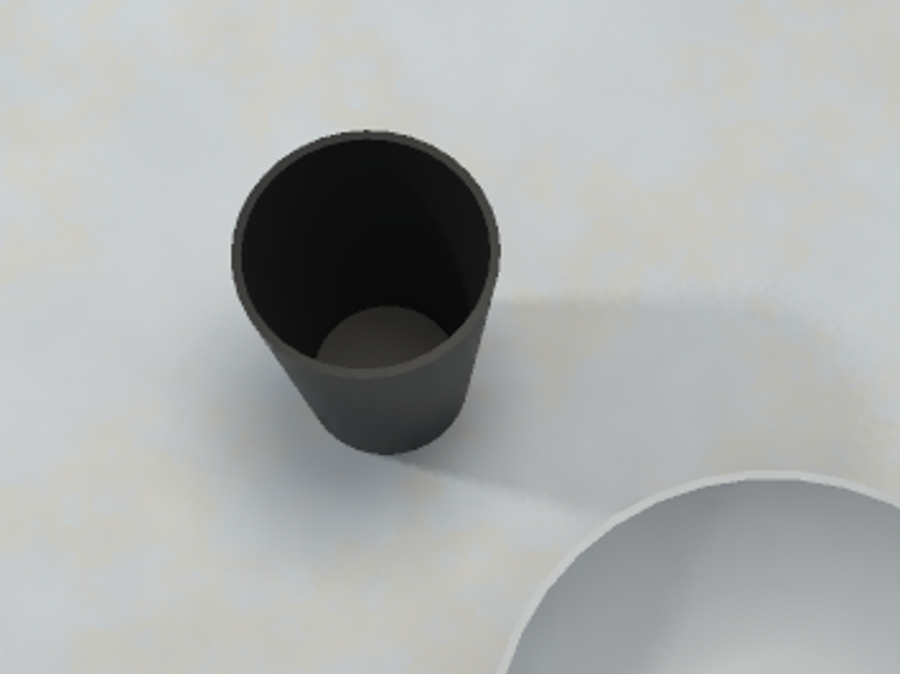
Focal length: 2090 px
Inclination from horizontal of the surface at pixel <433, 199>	83 deg
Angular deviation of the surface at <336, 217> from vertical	7 deg
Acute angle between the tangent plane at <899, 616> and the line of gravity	55 deg
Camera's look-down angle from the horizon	68 deg
